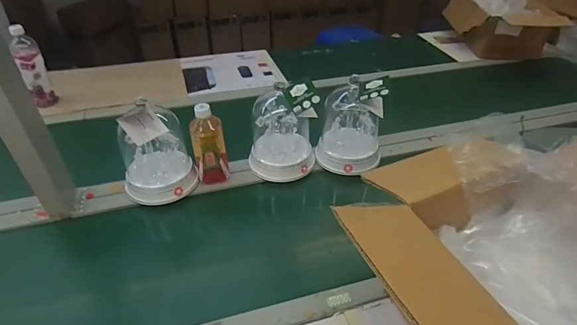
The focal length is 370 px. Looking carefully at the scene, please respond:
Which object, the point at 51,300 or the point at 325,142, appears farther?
the point at 51,300

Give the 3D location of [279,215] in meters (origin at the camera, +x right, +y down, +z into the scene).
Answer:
(-0.023, 0.137, 0.967)

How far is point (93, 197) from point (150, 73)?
22.68 inches

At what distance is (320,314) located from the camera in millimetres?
601

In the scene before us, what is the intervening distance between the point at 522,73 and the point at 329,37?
1.014 meters

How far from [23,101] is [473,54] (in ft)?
4.707

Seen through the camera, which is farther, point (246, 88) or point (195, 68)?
point (195, 68)

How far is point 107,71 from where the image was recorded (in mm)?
1183

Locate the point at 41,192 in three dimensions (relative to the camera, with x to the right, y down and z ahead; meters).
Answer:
(-0.461, 0.056, 0.697)

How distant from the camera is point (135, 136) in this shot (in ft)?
2.210

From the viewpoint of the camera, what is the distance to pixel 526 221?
1.723ft

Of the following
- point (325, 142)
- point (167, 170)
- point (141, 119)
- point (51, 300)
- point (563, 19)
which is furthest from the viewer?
point (563, 19)

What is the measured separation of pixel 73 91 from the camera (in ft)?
3.689

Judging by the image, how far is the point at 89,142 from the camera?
1.148m

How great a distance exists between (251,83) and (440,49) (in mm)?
785

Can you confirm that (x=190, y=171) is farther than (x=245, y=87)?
No

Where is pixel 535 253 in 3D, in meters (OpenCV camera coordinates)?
(0.340, 0.125, 0.513)

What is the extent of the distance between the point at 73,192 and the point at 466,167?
747 mm

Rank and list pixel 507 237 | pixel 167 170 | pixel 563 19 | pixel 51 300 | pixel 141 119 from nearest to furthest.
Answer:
pixel 507 237
pixel 141 119
pixel 167 170
pixel 51 300
pixel 563 19

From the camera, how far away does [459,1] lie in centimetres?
147.5

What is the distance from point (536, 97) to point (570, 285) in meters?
1.205

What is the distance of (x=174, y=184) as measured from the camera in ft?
2.558

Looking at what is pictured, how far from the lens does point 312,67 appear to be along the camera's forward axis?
4.511 feet
